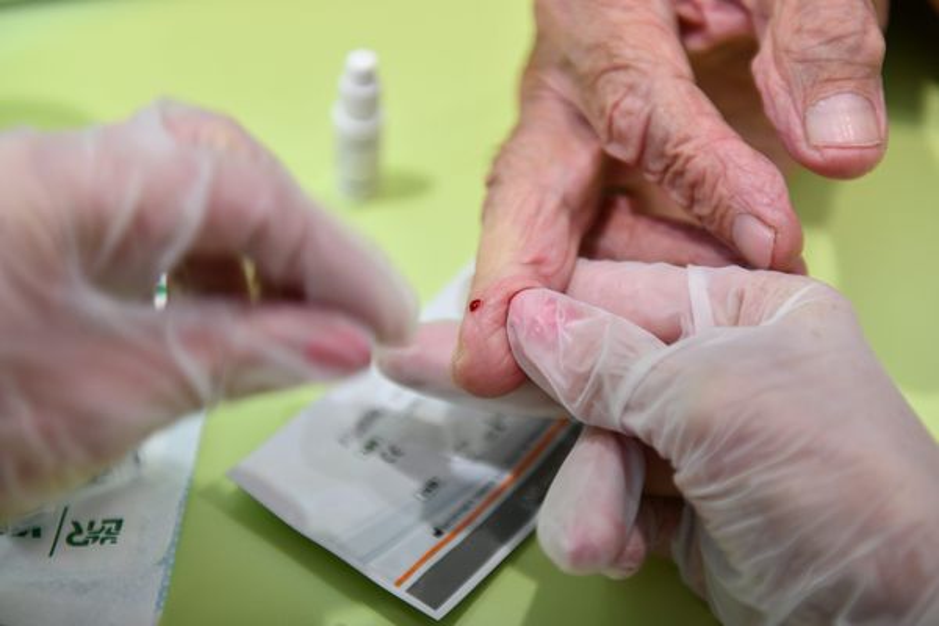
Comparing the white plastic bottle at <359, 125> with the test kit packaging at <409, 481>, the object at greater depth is the white plastic bottle.
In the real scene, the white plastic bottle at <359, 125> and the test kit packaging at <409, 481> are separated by 132 mm, point to point.
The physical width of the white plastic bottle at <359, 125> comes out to 16 mm.
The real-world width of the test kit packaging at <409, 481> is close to 90 mm.
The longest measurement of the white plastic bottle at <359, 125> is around 50 mm.
